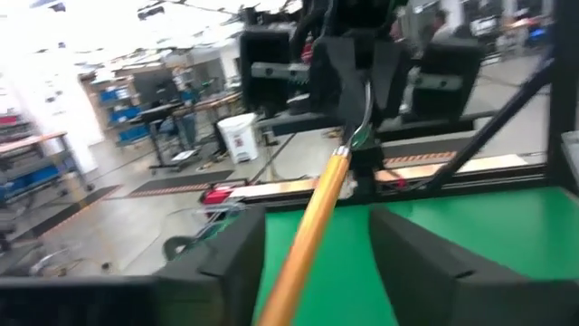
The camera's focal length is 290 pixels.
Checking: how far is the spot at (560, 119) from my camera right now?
About 0.51 meters.
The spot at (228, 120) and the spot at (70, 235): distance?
About 2.22 meters.
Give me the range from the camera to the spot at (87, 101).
About 5.06 meters.
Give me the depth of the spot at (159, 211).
About 3.15 meters.
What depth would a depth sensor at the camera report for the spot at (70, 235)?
About 3.04 meters.
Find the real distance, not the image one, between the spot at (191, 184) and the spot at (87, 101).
About 2.97 meters.
